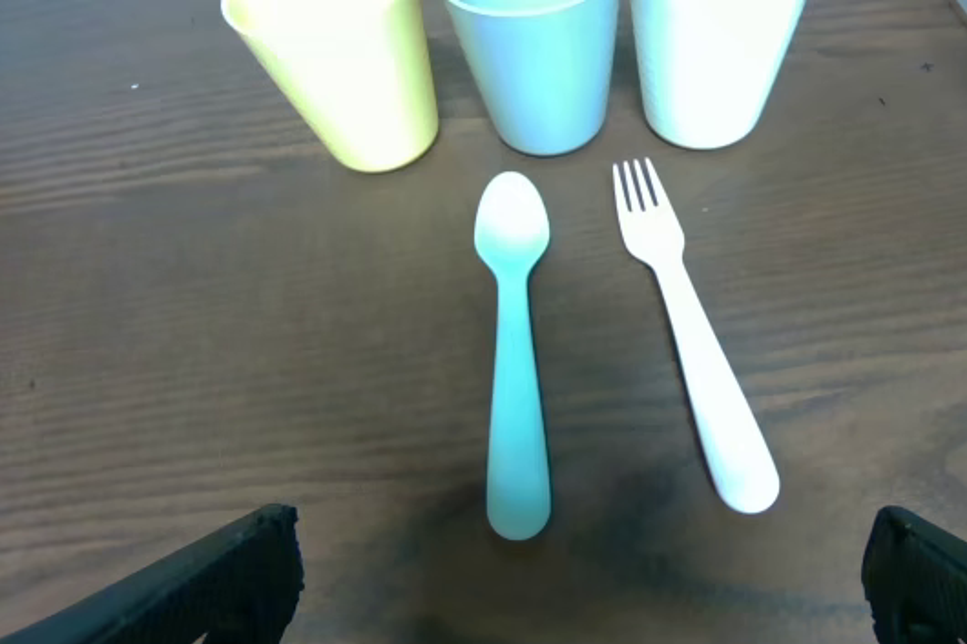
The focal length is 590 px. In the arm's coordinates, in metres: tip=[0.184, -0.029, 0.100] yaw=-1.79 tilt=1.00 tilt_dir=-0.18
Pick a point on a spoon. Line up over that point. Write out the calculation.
Spoon: at (509, 216)
Where the gripper would land: (592, 611)
Error right in the image: about -0.034 m
Error up in the image: about 0.159 m
Image right, in the arm's axes = (cos(yaw), sin(yaw)) = (cos(-1.79), sin(-1.79)) = (-0.217, -0.976)
Image up, in the arm's axes = (-sin(yaw), cos(yaw)) = (0.976, -0.217)
Move = error right * image right + error up * image up = -0.034 * (-0.217, -0.976) + 0.159 * (0.976, -0.217) = (0.163, -0.001) m
Target = tip + move = (0.184, -0.029) + (0.163, -0.001) = (0.347, -0.030) m
Distance to move = sqrt(0.163^2 + (-0.001)^2) = 0.163 m
Already lined up (within 0.02 m)? 0.163 >= 0.02, so no
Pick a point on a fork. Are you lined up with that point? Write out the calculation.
Fork: at (741, 466)
Where the gripper would land: (592, 611)
Error right in the image: about 0.052 m
Error up in the image: about 0.044 m
Image right, in the arm's axes = (cos(yaw), sin(yaw)) = (cos(-1.79), sin(-1.79)) = (-0.217, -0.976)
Image up, in the arm's axes = (-sin(yaw), cos(yaw)) = (0.976, -0.217)
Move = error right * image right + error up * image up = 0.052 * (-0.217, -0.976) + 0.044 * (0.976, -0.217) = (0.032, -0.060) m
Target = tip + move = (0.184, -0.029) + (0.032, -0.060) = (0.216, -0.089) m
Distance to move = sqrt(0.032^2 + (-0.060)^2) = 0.068 m
Lined up (within 0.02 m)? 0.068 >= 0.02, so no
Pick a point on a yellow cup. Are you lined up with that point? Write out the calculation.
Yellow cup: at (340, 48)
Where the gripper would land: (592, 611)
Error right in the image: about -0.092 m
Error up in the image: about 0.189 m
Image right, in the arm's axes = (cos(yaw), sin(yaw)) = (cos(-1.79), sin(-1.79)) = (-0.217, -0.976)
Image up, in the arm's axes = (-sin(yaw), cos(yaw)) = (0.976, -0.217)
Move = error right * image right + error up * image up = -0.092 * (-0.217, -0.976) + 0.189 * (0.976, -0.217) = (0.204, 0.049) m
Target = tip + move = (0.184, -0.029) + (0.204, 0.049) = (0.388, 0.020) m
Distance to move = sqrt(0.204^2 + 0.049^2) = 0.210 m
Lined up (within 0.02 m)? 0.210 >= 0.02, so no
